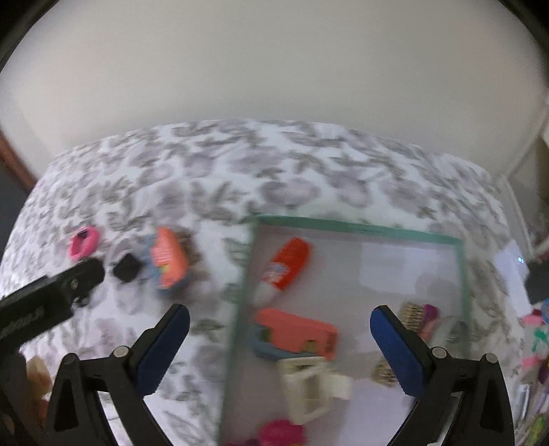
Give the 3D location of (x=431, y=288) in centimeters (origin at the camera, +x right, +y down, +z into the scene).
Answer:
(17.0, 6.7, 18.4)

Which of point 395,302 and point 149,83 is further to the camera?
point 149,83

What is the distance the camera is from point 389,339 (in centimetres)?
7.6

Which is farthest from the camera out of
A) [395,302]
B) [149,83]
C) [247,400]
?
[149,83]

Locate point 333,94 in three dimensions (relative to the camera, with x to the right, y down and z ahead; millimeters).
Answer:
(96, -214, 306)

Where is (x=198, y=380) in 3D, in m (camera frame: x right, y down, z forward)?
(-0.073, 0.145, 0.156)

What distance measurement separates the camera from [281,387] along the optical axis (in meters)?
0.150

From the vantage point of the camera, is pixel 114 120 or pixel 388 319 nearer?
pixel 388 319

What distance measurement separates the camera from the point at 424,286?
0.612 feet

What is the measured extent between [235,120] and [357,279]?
32.2 cm

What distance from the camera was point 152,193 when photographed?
0.915 feet

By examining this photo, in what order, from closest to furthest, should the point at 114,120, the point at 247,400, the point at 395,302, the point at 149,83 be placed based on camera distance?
1. the point at 247,400
2. the point at 395,302
3. the point at 149,83
4. the point at 114,120

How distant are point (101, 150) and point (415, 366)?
612mm

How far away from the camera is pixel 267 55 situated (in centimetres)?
27.1

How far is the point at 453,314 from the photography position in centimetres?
16.4

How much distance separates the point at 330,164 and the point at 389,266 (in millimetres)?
155

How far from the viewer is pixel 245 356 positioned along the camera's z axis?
0.548 feet

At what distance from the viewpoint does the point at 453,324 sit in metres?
0.123

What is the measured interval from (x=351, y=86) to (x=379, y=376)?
383 millimetres

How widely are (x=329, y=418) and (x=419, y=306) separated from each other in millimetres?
134

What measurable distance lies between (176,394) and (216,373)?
0.173 feet

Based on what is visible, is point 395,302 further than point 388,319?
Yes

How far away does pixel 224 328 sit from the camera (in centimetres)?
18.4
